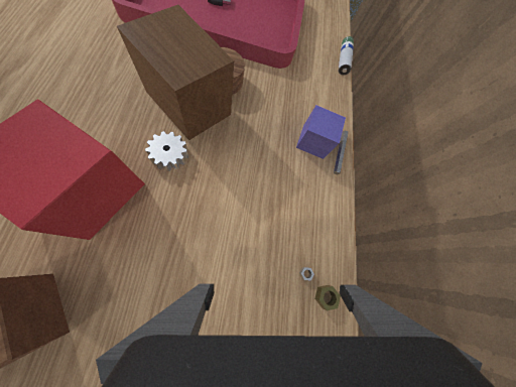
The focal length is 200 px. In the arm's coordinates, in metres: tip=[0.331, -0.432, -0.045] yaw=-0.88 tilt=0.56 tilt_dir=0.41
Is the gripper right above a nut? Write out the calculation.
Nut: at (302, 273)
Where the gripper would land: (261, 280)
Offset right in the image: about 0.033 m
Offset up in the image: about 0.005 m
Image right, in the arm's axes = (cos(yaw), sin(yaw)) = (cos(-0.88), sin(-0.88)) = (0.637, -0.771)
Image up, in the arm's axes = (-sin(yaw), cos(yaw)) = (0.771, 0.637)
Move = offset right * image right + offset up * image up = 0.033 * (0.637, -0.771) + 0.005 * (0.771, 0.637) = (0.025, -0.022) m
Goal = tip + move = (0.331, -0.432) + (0.025, -0.022) = (0.356, -0.454) m
Length of the move = sqrt(0.025^2 + (-0.022)^2) = 0.033 m
Lined up (within 0.02 m)? 0.033 >= 0.02, so no
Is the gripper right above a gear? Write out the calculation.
Gear: at (169, 156)
Where the gripper would land: (261, 280)
Offset right in the image: about -0.080 m
Offset up in the image: about 0.097 m
Image right, in the arm's axes = (cos(yaw), sin(yaw)) = (cos(-0.88), sin(-0.88)) = (0.637, -0.771)
Image up, in the arm's axes = (-sin(yaw), cos(yaw)) = (0.771, 0.637)
Move = offset right * image right + offset up * image up = -0.080 * (0.637, -0.771) + 0.097 * (0.771, 0.637) = (0.024, 0.123) m
Goal = tip + move = (0.331, -0.432) + (0.024, 0.123) = (0.355, -0.309) m
Length of the move = sqrt(0.024^2 + 0.123^2) = 0.125 m
Lined up (within 0.02 m)? 0.125 >= 0.02, so no
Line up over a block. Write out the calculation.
Block: at (180, 69)
Where the gripper would land: (261, 280)
Offset right in the image: about -0.068 m
Offset up in the image: about 0.141 m
Image right, in the arm's axes = (cos(yaw), sin(yaw)) = (cos(-0.88), sin(-0.88)) = (0.637, -0.771)
Image up, in the arm's axes = (-sin(yaw), cos(yaw)) = (0.771, 0.637)
Move = offset right * image right + offset up * image up = -0.068 * (0.637, -0.771) + 0.141 * (0.771, 0.637) = (0.065, 0.142) m
Goal = tip + move = (0.331, -0.432) + (0.065, 0.142) = (0.396, -0.290) m
Length of the move = sqrt(0.065^2 + 0.142^2) = 0.156 m
Lined up to begin with (within 0.02 m)? 0.156 >= 0.02, so no
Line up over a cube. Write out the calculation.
Cube: at (320, 132)
Where the gripper would land: (261, 280)
Offset right in the image: about 0.047 m
Offset up in the image: about 0.123 m
Image right, in the arm's axes = (cos(yaw), sin(yaw)) = (cos(-0.88), sin(-0.88)) = (0.637, -0.771)
Image up, in the arm's axes = (-sin(yaw), cos(yaw)) = (0.771, 0.637)
Move = offset right * image right + offset up * image up = 0.047 * (0.637, -0.771) + 0.123 * (0.771, 0.637) = (0.125, 0.042) m
Goal = tip + move = (0.331, -0.432) + (0.125, 0.042) = (0.456, -0.390) m
Length of the move = sqrt(0.125^2 + 0.042^2) = 0.132 m
Lined up to begin with (within 0.02 m)? 0.132 >= 0.02, so no
